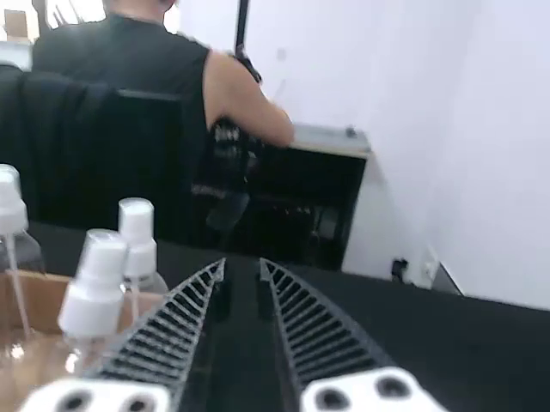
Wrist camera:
Pixel 439,383 and pixel 406,55: distance? I need it in millimetres.
Answer:
The 3D distance between pixel 439,383 and pixel 406,55 comes to 1311 millimeters.
Checking: how far is pixel 479,366 from my camera right now? I need it in millimetres.
Answer:
From where the picture was taken, pixel 479,366 is about 312 millimeters away.
How far are pixel 479,366 and pixel 534,322 from each other? I need it in millimetres.
Answer:
The actual distance between pixel 479,366 and pixel 534,322 is close to 100 millimeters.
How far off is pixel 439,383 from whoever took this picture? I need it in millimetres.
Answer:
From the lens, pixel 439,383 is about 293 millimeters away.
Need to know if pixel 473,344 is further from the camera than pixel 406,55.
Answer:
no
